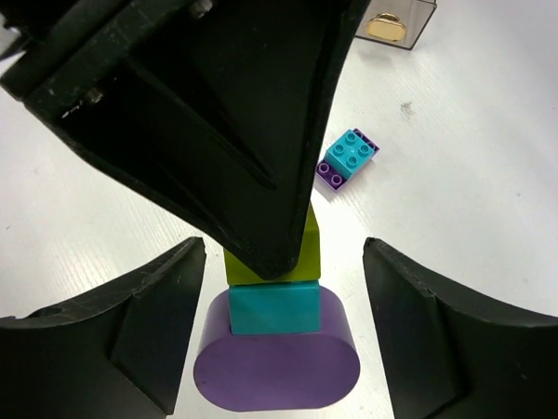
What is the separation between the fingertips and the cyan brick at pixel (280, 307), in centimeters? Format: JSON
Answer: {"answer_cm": 3.0}
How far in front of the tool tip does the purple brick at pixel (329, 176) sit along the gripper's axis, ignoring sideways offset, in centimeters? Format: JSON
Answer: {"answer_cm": 15.5}
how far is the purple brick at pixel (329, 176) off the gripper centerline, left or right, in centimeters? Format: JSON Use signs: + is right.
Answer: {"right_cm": 4.3}
